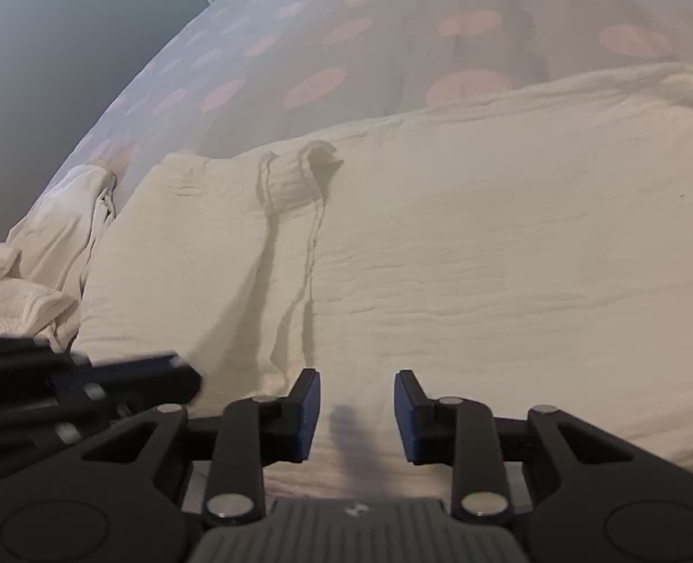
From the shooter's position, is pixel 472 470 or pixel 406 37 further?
pixel 406 37

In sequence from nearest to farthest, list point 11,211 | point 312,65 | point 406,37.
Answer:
1. point 406,37
2. point 312,65
3. point 11,211

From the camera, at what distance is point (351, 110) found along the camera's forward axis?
37.3cm

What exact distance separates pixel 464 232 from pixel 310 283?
0.309 feet

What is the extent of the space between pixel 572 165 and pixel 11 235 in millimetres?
716

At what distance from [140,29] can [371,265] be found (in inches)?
88.27

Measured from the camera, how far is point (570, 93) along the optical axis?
26.3 cm

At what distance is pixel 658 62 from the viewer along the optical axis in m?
0.262

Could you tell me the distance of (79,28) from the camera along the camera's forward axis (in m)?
1.444

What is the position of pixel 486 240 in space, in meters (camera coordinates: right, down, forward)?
(0.077, -0.022, 0.232)

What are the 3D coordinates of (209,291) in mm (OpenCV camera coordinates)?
(-85, 7, 262)

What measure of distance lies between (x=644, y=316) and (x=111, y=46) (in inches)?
87.95

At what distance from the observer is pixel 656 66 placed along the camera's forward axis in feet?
0.712

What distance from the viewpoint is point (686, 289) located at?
0.535 ft

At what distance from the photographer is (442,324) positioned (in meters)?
0.211

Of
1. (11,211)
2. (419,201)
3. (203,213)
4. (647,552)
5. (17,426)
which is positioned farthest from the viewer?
(11,211)

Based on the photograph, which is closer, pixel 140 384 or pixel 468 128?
pixel 140 384

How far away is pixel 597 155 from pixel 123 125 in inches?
30.76

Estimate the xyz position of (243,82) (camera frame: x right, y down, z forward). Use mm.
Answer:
(-142, -270, 536)

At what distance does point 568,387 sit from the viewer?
0.158m

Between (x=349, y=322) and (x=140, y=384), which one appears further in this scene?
(x=349, y=322)

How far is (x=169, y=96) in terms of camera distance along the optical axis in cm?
67.0

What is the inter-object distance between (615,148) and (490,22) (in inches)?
9.91
